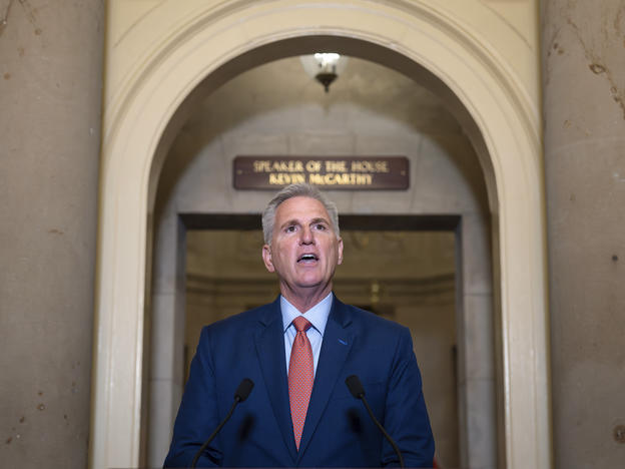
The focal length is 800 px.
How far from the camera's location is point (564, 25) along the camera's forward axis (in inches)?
143

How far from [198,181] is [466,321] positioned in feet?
7.00

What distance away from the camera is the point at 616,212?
11.0 ft

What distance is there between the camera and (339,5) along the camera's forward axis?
405cm

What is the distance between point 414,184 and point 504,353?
7.16 feet

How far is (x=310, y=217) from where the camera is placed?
101 inches

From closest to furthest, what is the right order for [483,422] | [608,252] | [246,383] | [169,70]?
[246,383] → [608,252] → [169,70] → [483,422]

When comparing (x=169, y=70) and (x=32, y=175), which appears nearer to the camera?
(x=32, y=175)

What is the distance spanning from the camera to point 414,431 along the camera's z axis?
7.65ft

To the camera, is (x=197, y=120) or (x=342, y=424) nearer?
(x=342, y=424)

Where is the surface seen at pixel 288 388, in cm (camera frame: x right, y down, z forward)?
(-7, 47, 241)

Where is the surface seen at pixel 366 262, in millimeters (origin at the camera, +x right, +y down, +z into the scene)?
(750, 386, 11149)

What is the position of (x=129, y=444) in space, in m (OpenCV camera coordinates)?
(-0.83, 0.96, 3.62)

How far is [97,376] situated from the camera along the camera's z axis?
3663 millimetres

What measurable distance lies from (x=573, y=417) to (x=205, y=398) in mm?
1689

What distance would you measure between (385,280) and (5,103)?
809cm

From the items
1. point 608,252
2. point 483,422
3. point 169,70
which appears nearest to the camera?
point 608,252

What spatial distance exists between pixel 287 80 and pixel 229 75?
177 centimetres

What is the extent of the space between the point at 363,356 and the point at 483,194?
3462mm

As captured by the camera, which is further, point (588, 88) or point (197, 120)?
point (197, 120)

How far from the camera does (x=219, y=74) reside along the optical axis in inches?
162

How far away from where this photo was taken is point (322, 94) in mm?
5922

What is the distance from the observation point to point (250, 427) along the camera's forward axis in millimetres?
2369
